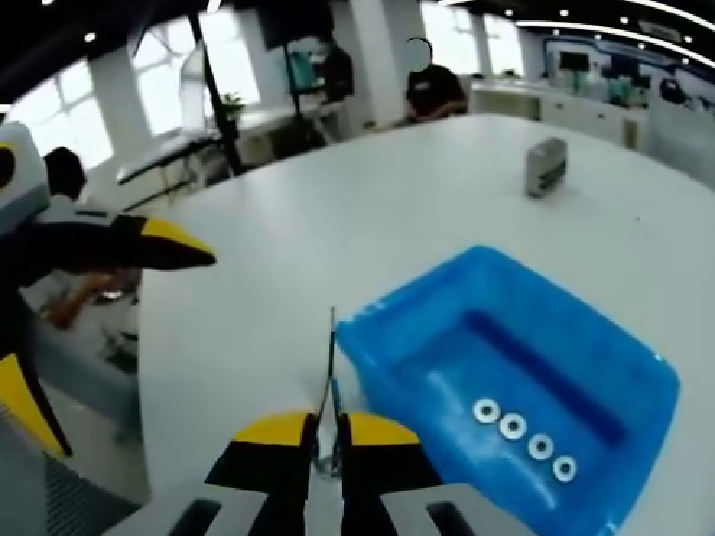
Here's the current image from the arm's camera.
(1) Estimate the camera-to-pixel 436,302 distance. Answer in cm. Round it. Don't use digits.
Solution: Nineteen centimetres.
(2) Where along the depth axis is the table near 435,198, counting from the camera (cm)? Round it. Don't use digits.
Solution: Forty centimetres.
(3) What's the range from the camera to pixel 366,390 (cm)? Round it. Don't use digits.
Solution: Seventeen centimetres.
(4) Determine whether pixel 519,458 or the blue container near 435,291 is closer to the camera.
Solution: Pixel 519,458.
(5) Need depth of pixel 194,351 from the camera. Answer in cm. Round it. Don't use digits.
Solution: Twenty-two centimetres.
